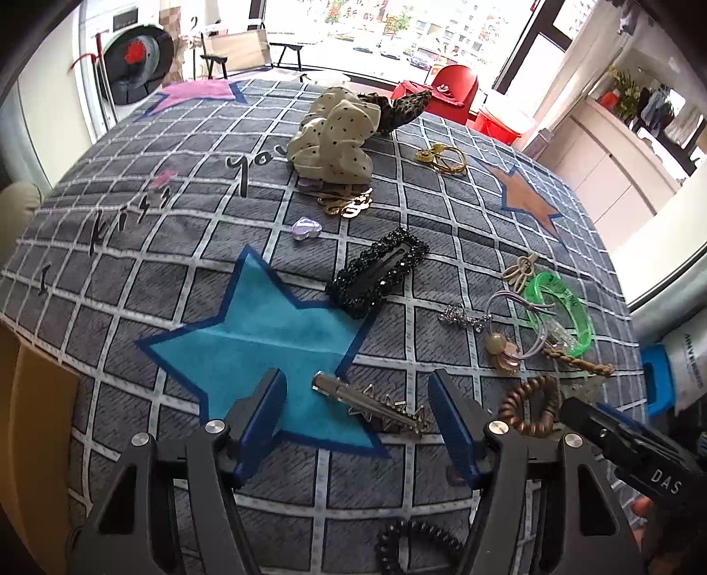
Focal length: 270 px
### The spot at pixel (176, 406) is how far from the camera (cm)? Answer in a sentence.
The spot at pixel (176, 406) is at a depth of 10.4 cm.

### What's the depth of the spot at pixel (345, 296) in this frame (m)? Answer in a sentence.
The spot at pixel (345, 296) sits 0.147 m from the camera.

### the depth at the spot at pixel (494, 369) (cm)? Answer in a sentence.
Measured from the camera, the spot at pixel (494, 369) is 15.1 cm away.

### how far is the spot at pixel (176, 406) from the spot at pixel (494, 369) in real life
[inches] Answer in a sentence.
Measured point to point, the spot at pixel (494, 369) and the spot at pixel (176, 406) are 7.1 in apart.

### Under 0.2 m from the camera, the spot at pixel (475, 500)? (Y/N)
Y

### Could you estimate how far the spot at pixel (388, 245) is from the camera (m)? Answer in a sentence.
The estimated depth of the spot at pixel (388, 245) from the camera is 0.170 m.

